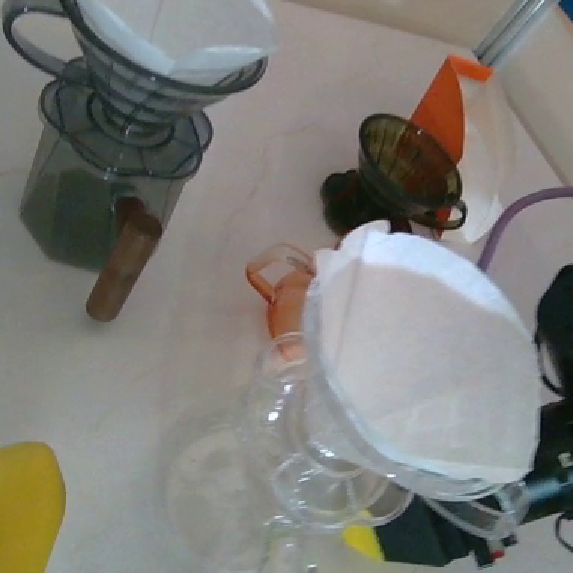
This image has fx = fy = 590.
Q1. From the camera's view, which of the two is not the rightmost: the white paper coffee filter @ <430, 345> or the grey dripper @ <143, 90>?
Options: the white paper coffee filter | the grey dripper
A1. the grey dripper

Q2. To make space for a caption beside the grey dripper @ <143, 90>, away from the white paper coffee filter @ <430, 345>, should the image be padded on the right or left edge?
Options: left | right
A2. left

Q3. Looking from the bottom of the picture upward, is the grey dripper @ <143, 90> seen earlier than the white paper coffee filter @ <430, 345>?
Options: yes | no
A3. no

